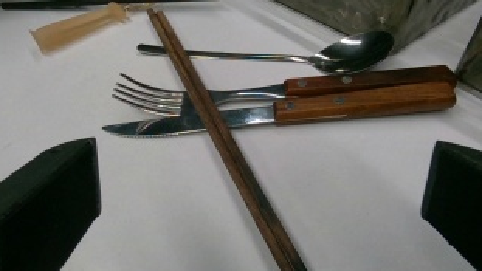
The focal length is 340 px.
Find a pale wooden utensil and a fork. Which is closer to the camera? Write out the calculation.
Pale wooden utensil: pixel (56, 34), depth ≈ 27.9 cm
Fork: pixel (163, 102), depth ≈ 21.9 cm
Depths: 21.9 < 27.9
Answer: fork
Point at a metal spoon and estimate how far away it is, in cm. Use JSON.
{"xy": [360, 50], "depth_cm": 20.9}
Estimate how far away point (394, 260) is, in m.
0.14
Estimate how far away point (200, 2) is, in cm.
30.9
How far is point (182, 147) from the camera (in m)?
0.19
